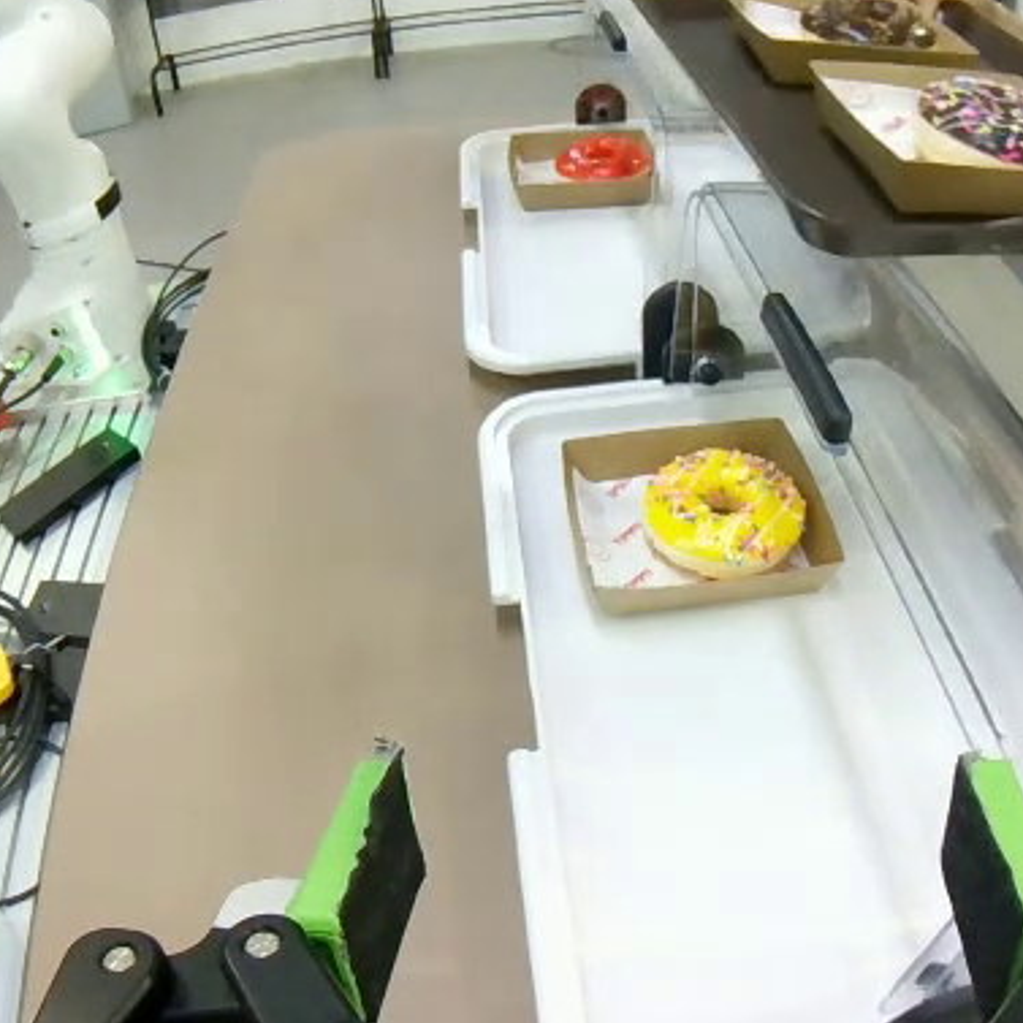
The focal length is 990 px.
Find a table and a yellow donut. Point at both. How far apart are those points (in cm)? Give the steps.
Table: at (172, 590), depth ≈ 56.5 cm
Yellow donut: at (723, 508), depth ≈ 56.9 cm
Gap in the image plane ≈ 34.2 cm
Depth gap = 56.9 - 56.5 = 0.4 cm
Distance = sqrt(gap in the image plane^2 + depth gap^2) = sqrt(34.2^2 + 0.4^2) = 34.2 cm
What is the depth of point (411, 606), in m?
0.557
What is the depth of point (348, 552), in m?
0.589
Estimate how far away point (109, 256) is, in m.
0.917
